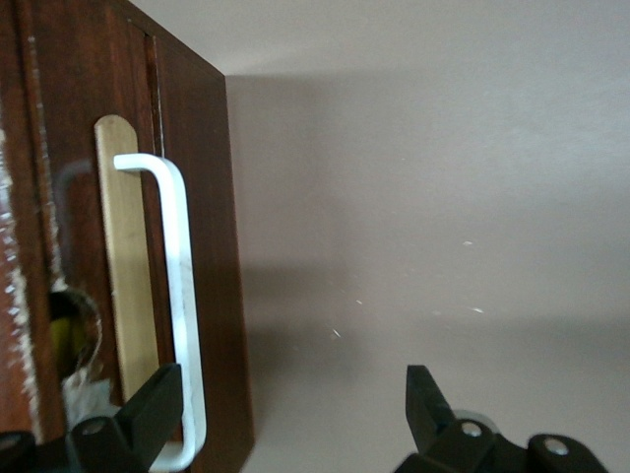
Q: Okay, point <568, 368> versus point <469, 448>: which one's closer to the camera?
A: Point <469, 448>, by the look of it.
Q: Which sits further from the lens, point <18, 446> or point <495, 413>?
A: Point <495, 413> is farther.
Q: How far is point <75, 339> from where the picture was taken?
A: Depth: 16.7 centimetres.
